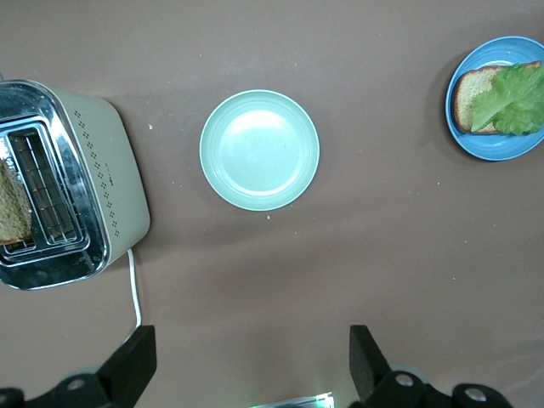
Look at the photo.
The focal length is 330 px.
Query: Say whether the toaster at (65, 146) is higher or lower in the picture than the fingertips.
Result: The toaster at (65, 146) is higher in the picture.
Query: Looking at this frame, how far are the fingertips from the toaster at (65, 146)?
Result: 34.8 centimeters, roughly.
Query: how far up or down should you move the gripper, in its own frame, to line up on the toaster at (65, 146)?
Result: Move 11.4 centimeters up.
